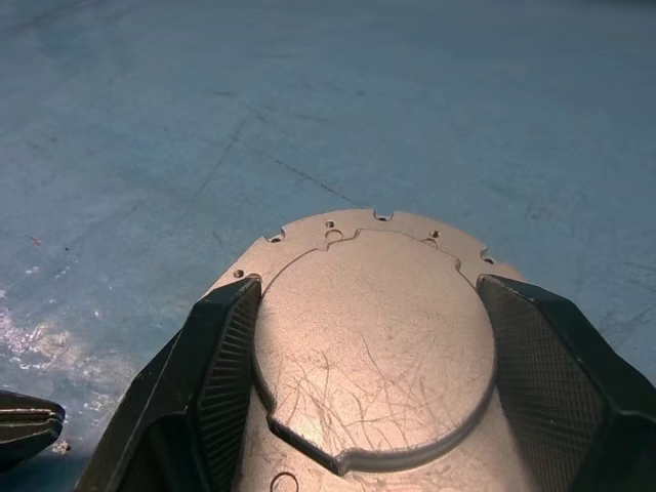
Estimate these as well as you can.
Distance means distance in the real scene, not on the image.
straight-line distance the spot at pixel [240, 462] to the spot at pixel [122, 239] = 13.4 cm.
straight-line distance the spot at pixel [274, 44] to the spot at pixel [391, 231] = 25.4 cm.
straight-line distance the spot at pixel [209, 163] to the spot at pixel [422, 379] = 17.1 cm.
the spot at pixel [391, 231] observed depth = 12.3 cm.
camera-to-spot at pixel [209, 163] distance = 21.7 cm.
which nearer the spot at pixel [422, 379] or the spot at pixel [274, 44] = The spot at pixel [422, 379].
